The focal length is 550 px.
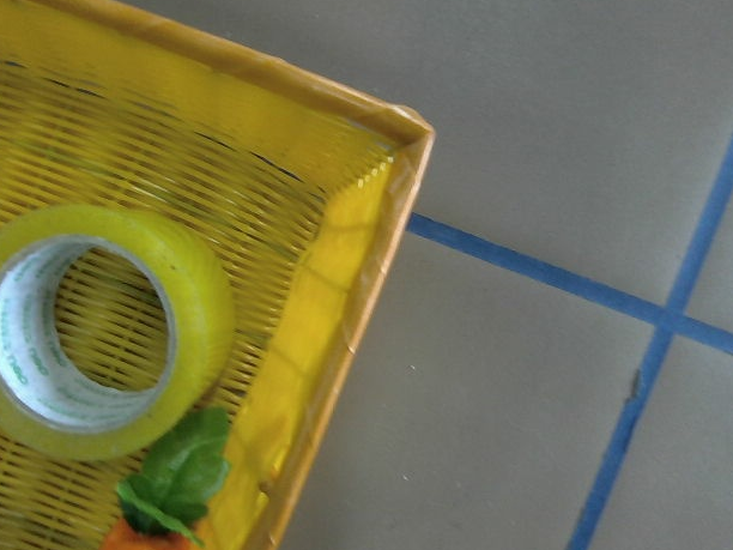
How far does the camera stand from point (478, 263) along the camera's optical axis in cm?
28.0

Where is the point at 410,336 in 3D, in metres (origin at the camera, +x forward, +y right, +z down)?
(0.282, 0.022, 0.031)

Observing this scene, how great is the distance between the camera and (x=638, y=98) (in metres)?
0.276

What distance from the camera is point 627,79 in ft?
0.906

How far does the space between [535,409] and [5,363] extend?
248 mm

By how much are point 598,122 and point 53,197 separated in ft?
0.903

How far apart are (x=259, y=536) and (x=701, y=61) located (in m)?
0.303

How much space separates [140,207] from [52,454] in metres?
0.120

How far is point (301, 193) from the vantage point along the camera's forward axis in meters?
0.273

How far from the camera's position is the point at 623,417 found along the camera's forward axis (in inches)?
11.08

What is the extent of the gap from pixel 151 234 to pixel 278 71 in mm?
83

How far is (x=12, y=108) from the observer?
277 mm

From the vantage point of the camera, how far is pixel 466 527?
0.935 feet

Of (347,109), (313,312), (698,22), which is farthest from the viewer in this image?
(698,22)

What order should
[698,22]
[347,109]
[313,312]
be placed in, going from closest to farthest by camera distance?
1. [347,109]
2. [313,312]
3. [698,22]

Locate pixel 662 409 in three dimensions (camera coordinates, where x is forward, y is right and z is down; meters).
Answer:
(0.281, 0.151, 0.068)

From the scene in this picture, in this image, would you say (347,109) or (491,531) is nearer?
(347,109)

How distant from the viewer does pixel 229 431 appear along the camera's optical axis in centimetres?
28.0

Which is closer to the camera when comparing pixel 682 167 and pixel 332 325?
pixel 332 325

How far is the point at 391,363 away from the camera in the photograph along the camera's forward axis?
0.283 m

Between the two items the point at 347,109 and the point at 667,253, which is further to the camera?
the point at 667,253

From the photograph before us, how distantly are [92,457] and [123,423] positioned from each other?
0.021 m

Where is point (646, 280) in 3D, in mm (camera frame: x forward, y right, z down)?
(279, 141, 3)
